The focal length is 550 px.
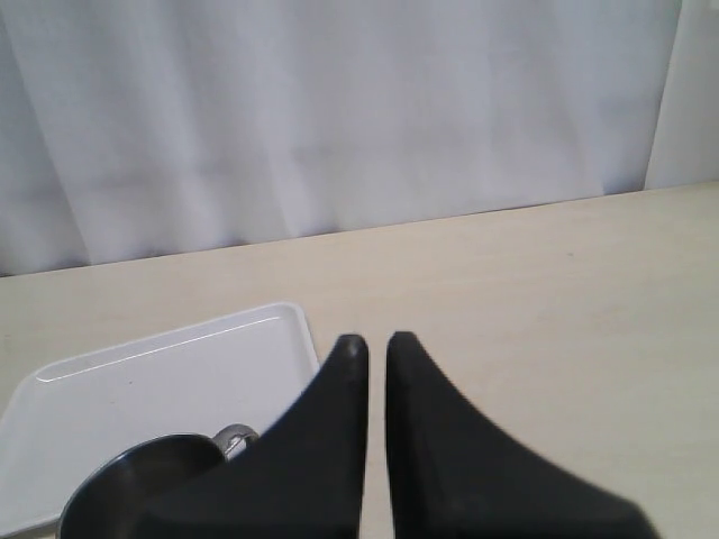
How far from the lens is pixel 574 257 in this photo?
0.582m

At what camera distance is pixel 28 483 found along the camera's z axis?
40.8 cm

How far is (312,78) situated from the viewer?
2.069 ft

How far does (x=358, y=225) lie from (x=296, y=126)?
153 mm

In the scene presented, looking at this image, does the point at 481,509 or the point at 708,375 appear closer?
the point at 481,509

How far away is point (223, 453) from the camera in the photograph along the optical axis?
306 millimetres

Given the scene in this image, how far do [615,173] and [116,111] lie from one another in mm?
605

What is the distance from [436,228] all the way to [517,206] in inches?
4.35

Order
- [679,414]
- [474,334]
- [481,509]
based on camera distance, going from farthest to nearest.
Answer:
[474,334]
[679,414]
[481,509]

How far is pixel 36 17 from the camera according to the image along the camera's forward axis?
1.978ft

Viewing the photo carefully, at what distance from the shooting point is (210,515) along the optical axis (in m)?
0.052

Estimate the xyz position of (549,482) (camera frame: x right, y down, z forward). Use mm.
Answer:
(21, 26, 61)

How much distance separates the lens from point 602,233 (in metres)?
0.620

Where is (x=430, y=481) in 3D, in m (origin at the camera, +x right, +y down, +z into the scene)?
(0.008, 0.026, 0.061)

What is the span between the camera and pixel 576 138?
0.666 metres

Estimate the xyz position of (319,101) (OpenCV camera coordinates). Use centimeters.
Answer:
(-4.5, -17.0, 64.4)

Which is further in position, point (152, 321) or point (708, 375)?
point (152, 321)

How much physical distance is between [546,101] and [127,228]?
54.8cm

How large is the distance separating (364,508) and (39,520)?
0.215 meters

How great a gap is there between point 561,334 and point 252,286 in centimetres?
33.4

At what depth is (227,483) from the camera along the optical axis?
60mm

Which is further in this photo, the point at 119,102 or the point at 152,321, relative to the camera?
the point at 119,102

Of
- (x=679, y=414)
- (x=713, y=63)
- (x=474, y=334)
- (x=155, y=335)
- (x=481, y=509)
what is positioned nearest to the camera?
(x=481, y=509)
